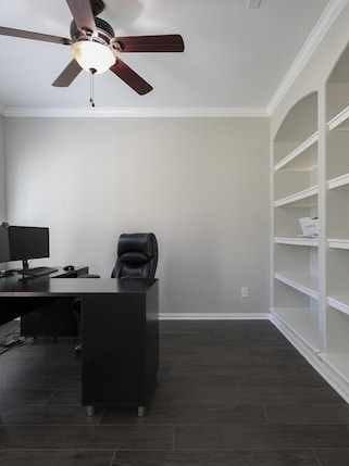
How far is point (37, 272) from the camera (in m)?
2.63
